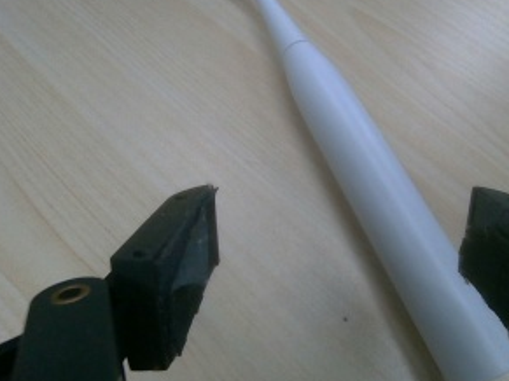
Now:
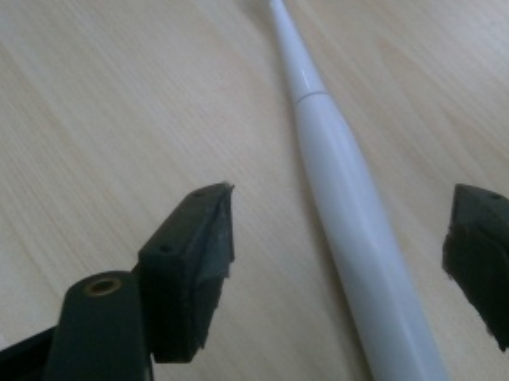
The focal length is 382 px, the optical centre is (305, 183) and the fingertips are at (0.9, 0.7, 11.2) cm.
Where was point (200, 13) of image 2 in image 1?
out of view
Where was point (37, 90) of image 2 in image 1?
[37, 69]
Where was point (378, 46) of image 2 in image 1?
[350, 14]
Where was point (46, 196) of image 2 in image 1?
[51, 158]
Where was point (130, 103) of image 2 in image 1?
[126, 74]
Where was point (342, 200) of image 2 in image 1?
[340, 127]
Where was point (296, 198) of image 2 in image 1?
[295, 141]
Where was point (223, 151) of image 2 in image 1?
[218, 106]
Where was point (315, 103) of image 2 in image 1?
[301, 50]
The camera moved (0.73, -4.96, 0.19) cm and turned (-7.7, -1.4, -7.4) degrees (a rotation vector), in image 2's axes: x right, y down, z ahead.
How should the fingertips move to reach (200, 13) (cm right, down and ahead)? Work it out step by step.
In image 1: out of view, so can't triangulate
Depth ~ 19.3 cm
Right of the camera = (x - centre x) * depth / focal length = (200 - 305) * 19.3 / 382 = -5.3 cm
Down from the camera = (y - centre y) * depth / focal length = (13 - 183) * 19.3 / 382 = -8.6 cm
Offset = (right, down, depth) - fingertips = (-5.3, -8.6, 19.3) - (0.9, 0.7, 11.2) = (-6.2, -9.3, 8.1) cm
If I closed now, would that point be between the fingertips? no
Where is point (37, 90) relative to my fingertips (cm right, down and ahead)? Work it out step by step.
In image 1: (37, 69)
Lens distortion: small
Corrected for the turn = (37, 69) rotated by (7.7, 1.4, 7.4) degrees = (57, -22)
Disparity in y = -22 - 90 = -112 px
Pixels from centre = -22 - 183 = -205 px
Depth = (focal length * move down - pixels from centre * move ahead) / disparity = (382 * (-4.96) - (-205) * 0.19) / (-112) = (-1894.72 - (-38.95)) / (-112) = -1855.77 / (-112) = 16.6 cm
Right of the camera ~ -11.8 cm
Down from the camera ~ -4.1 cm
Offset = (right, down, depth) - fingertips = (-11.8, -4.1, 16.6) - (0.9, 0.7, 11.2) = (-12.7, -4.8, 5.4) cm
If I closed now, would that point be between the fingertips? no
